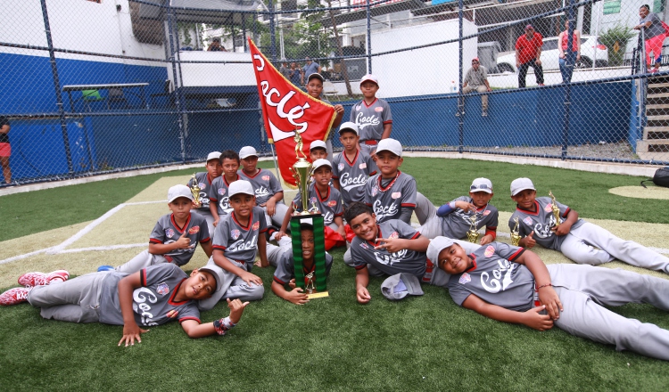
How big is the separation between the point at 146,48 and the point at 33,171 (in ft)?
18.5

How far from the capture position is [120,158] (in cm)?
1080

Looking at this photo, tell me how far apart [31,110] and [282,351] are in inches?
391

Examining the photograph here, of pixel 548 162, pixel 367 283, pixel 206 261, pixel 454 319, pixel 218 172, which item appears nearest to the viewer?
pixel 454 319

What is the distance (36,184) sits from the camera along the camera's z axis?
8.66 metres

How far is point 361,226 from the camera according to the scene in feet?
10.5

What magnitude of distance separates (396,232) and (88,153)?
938cm

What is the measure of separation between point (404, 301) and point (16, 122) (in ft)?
32.6

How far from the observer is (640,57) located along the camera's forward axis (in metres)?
8.86

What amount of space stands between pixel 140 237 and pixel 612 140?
33.8 ft

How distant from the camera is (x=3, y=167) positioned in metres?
8.70

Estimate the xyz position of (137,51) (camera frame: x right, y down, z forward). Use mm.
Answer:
(-5949, -4384, 13070)

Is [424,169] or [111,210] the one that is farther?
[424,169]

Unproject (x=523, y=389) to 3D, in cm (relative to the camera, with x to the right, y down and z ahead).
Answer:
(92, 95, 212)

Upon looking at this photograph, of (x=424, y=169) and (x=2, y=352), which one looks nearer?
(x=2, y=352)

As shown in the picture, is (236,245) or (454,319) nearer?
(454,319)

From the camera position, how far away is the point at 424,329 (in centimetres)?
276

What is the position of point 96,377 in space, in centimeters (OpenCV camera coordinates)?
(-132, 101, 239)

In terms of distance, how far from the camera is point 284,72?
11781 millimetres

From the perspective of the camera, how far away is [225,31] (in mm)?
13727

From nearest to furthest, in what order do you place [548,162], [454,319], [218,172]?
[454,319] → [218,172] → [548,162]

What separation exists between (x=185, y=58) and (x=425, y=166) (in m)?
6.80

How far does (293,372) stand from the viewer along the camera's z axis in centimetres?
236
